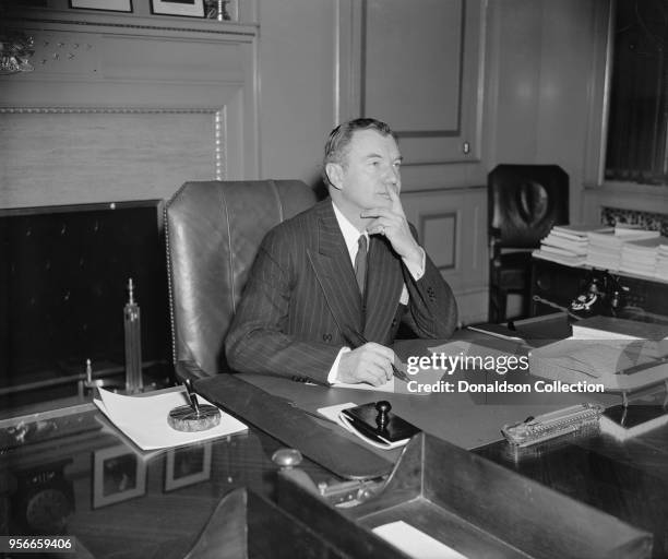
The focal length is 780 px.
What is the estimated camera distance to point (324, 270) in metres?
2.16

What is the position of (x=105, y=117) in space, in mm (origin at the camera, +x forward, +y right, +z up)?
(3229, -943, 668)

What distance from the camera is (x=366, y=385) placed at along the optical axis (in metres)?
1.67

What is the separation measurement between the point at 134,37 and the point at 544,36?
2.80m

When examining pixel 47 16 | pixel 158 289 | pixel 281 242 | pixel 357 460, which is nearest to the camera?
pixel 357 460

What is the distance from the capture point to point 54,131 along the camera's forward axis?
10.2ft

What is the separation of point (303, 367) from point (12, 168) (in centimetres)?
185

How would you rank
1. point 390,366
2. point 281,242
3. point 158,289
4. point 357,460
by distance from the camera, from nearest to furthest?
point 357,460, point 390,366, point 281,242, point 158,289

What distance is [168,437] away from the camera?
1358 millimetres

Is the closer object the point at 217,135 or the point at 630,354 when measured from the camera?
the point at 630,354

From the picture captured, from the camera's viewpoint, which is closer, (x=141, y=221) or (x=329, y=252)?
(x=329, y=252)

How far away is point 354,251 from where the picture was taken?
2.25 metres

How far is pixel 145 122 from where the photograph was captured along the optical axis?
3.35 m

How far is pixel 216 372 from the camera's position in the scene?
217cm

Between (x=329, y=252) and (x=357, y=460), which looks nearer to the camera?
(x=357, y=460)

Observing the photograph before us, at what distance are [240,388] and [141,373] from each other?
1.95 m

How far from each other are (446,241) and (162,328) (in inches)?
75.7

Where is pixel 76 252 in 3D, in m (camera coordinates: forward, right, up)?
(3.27, -1.07, 0.11)

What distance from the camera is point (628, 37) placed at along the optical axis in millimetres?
4605

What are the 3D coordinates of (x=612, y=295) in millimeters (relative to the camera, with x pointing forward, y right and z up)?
(2633, 938, -53)

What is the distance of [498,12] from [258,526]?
4303 millimetres

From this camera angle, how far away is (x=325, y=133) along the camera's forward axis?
400 cm

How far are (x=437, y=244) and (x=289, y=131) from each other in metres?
1.28
